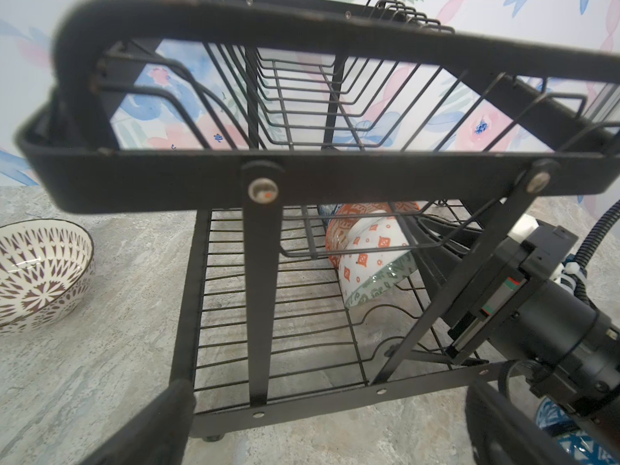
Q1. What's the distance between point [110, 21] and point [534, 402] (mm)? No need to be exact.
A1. 407

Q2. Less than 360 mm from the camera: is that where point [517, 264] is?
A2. yep

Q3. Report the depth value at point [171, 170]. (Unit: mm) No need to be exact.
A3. 75

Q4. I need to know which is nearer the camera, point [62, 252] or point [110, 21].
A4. point [110, 21]

